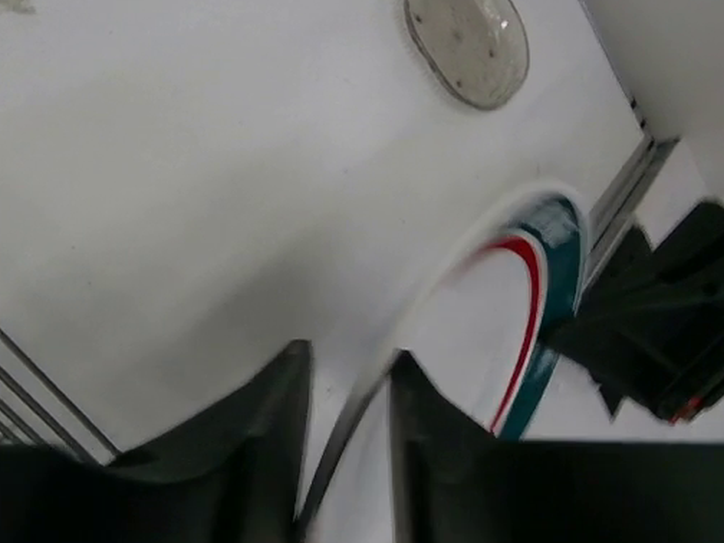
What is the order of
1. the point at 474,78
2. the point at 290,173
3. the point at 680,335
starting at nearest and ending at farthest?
the point at 680,335 < the point at 290,173 < the point at 474,78

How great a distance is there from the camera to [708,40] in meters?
0.662

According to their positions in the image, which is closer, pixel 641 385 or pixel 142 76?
pixel 641 385

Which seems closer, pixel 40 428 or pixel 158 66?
pixel 40 428

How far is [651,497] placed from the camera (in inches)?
1.25

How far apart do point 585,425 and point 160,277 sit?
0.425 metres

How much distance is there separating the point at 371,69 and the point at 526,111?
193 mm

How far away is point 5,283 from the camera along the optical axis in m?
0.291

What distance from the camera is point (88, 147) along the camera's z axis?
1.066 ft

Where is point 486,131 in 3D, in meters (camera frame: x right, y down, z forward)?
(0.115, -0.130, 0.527)

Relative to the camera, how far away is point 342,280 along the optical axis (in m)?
0.411

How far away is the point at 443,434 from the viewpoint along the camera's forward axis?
86 millimetres

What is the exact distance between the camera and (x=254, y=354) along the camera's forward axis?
36.4 cm

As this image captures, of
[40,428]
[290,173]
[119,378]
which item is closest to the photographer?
[40,428]

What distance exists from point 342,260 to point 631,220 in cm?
39.0

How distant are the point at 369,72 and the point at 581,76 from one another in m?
0.307

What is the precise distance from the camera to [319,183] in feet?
1.350

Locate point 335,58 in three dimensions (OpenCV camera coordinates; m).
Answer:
(-0.020, -0.163, 0.437)

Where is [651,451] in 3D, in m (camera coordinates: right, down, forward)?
(0.018, 0.011, 0.035)

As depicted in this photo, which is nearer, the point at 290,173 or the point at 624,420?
the point at 290,173

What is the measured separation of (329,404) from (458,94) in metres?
0.294

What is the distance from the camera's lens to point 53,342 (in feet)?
0.983

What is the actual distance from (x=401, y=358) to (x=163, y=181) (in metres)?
0.264
